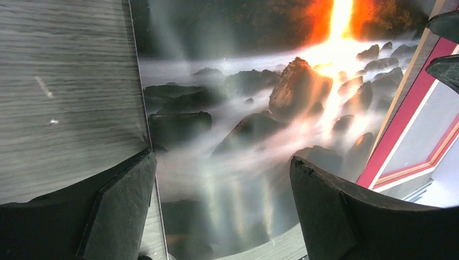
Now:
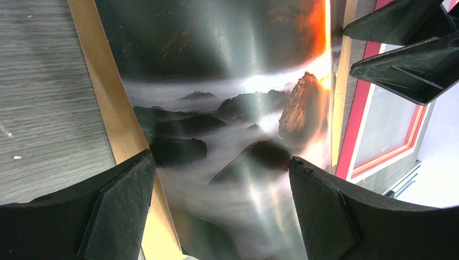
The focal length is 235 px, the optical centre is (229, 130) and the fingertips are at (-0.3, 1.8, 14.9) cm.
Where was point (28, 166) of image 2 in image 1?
[64, 132]
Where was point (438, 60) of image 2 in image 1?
out of view
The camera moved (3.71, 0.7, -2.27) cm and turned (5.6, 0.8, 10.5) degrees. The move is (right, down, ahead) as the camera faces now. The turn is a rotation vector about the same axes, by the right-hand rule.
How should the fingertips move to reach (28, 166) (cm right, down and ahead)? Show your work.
Same point in image 1: (64, 132)
Lens distortion: small
With the camera's turn undone = (64, 132) rotated by (-5.6, -0.8, -10.5) degrees = (62, 186)
Disparity in x = 62 - 28 = 34 px
Pixels from centre = 62 - 229 = -167 px
Depth = (focal length * move right - pixels from centre * move ahead) / disparity = (235 * 3.71 - (-167) * (-2.27)) / 34 = (871.85 - 379.09) / 34 = 492.76 / 34 = 14.5 cm
Right of the camera: about -12.6 cm
Down from the camera: about 2.2 cm
From the fingertips = (right, down, depth) - fingertips = (-12.6, 2.2, 14.5) - (-0.3, 1.8, 14.9) = (-12.3, 0.4, -0.4) cm
Between the fingers? no
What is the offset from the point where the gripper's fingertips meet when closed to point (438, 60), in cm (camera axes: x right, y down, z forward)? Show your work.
Same point in image 1: out of view, so can't triangulate
Depth: about 20.9 cm
Right of the camera: about 18.8 cm
Down from the camera: about -6.3 cm
From the fingertips = (right, down, depth) - fingertips = (18.8, -6.3, 20.9) - (-0.3, 1.8, 14.9) = (19.1, -8.1, 6.0) cm
Between the fingers? no
